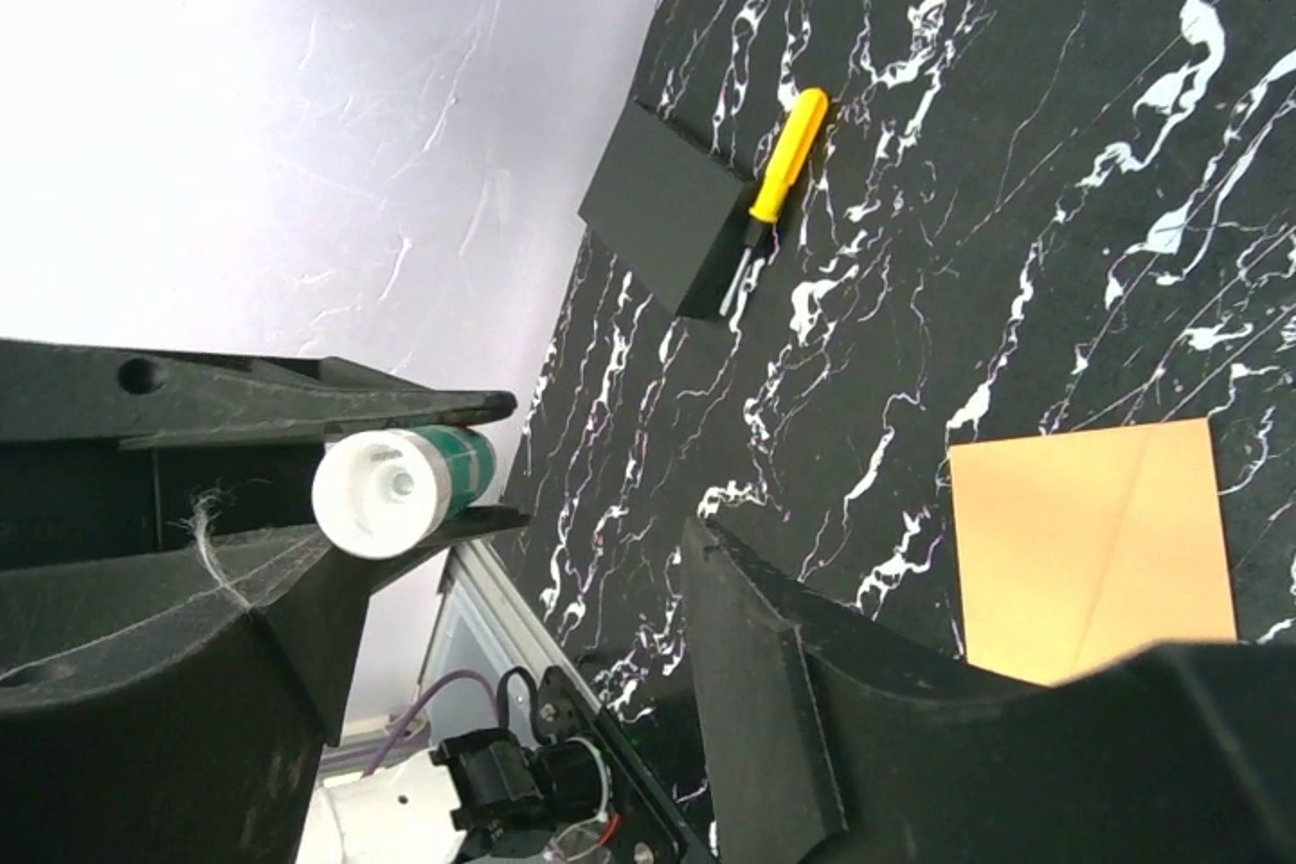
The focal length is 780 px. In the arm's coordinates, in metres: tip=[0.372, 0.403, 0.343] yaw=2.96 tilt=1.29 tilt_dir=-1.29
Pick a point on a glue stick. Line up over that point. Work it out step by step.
Glue stick: pixel (400, 477)
Going straight down, the gripper lands at: (1174, 544)
Offset right in the picture ≈ 0.009 m (measured in the arm's xy plane; from this camera angle, the point appears left of the landing spot)
Offset up in the picture ≈ 0.009 m
Picture right, in the arm's axes = (cos(yaw), sin(yaw)) = (cos(2.96), sin(2.96)) = (-0.984, 0.181)
Picture up, in the arm's axes = (-sin(yaw), cos(yaw)) = (-0.181, -0.984)
Move = offset right × picture right + offset up × picture up = 0.009 × (-0.984, 0.181) + 0.009 × (-0.181, -0.984) = (-0.010, -0.007) m
Target = tip + move = (0.372, 0.403) + (-0.010, -0.007) = (0.362, 0.396) m
Length of the move = √((-0.010)² + (-0.007)²) = 0.012 m
Already lined up (within 0.02 m)? 0.012 < 0.02, so yes
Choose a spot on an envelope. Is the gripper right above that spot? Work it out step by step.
Envelope: pixel (1093, 571)
Going straight down, the gripper lands at: (1174, 544)
Offset right in the picture ≈ -0.032 m
Offset up in the picture ≈ -0.011 m
Picture right, in the arm's axes = (cos(yaw), sin(yaw)) = (cos(2.96), sin(2.96)) = (-0.984, 0.181)
Picture up, in the arm's axes = (-sin(yaw), cos(yaw)) = (-0.181, -0.984)
Move = offset right × picture right + offset up × picture up = -0.032 × (-0.984, 0.181) + (-0.011) × (-0.181, -0.984) = (0.033, 0.005) m
Target = tip + move = (0.372, 0.403) + (0.033, 0.005) = (0.405, 0.408) m
Length of the move = √(0.033² + 0.005²) = 0.033 m
Lined up (within 0.02 m)? 0.033 ≥ 0.02, so no
